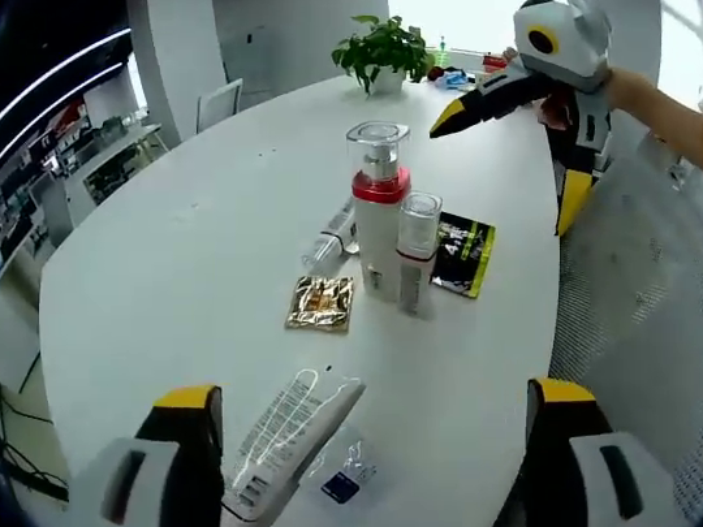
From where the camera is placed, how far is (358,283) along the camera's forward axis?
0.295 m

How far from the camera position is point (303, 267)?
12.61 inches

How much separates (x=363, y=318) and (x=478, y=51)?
247.6cm

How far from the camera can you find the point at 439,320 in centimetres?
25.1

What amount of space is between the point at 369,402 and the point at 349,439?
3.6 cm

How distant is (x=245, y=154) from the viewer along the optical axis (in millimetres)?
610

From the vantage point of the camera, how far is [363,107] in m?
0.778

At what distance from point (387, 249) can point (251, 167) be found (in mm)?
449

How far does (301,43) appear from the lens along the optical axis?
7.108ft

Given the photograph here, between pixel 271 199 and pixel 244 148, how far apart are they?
12.52 inches

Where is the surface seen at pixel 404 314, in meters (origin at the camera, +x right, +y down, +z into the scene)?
(0.051, 0.050, 0.262)

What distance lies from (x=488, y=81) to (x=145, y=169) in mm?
1044

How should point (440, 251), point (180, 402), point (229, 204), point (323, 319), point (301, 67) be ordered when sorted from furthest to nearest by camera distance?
point (301, 67) > point (229, 204) > point (440, 251) > point (323, 319) > point (180, 402)

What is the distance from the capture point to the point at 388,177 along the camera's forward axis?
0.186 metres

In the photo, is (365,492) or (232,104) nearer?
(365,492)

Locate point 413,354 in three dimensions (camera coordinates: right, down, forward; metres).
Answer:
(0.054, 0.081, 0.231)

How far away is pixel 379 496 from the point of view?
0.492 feet

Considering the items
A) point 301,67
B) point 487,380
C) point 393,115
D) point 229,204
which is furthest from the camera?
point 301,67

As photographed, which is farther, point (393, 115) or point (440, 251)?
point (393, 115)

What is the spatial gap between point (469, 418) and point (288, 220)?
334mm

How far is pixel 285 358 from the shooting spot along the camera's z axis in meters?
0.243

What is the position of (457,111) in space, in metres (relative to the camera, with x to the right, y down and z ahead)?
(0.100, -0.146, 0.220)

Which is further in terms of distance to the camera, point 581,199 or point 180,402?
point 581,199
